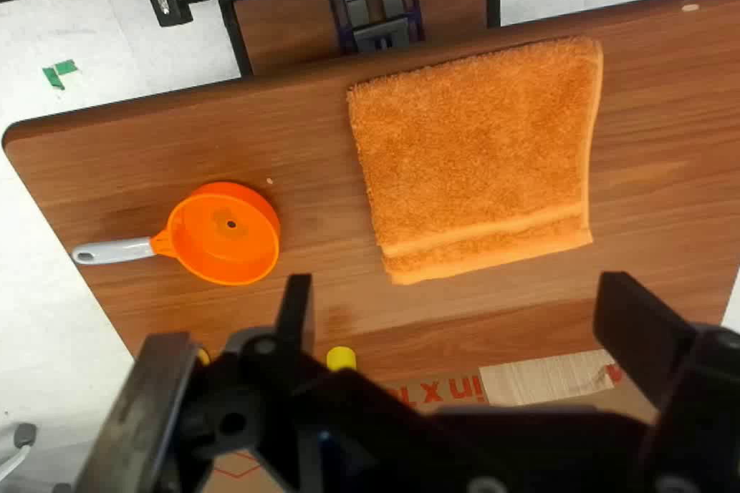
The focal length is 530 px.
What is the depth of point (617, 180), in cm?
44.7
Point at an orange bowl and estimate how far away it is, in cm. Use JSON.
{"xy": [227, 246], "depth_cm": 46.1}
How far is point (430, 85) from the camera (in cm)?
36.9
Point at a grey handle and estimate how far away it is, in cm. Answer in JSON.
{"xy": [113, 251], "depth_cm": 45.1}
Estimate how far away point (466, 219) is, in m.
0.447
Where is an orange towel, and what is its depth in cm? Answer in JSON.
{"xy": [478, 150], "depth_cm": 40.8}
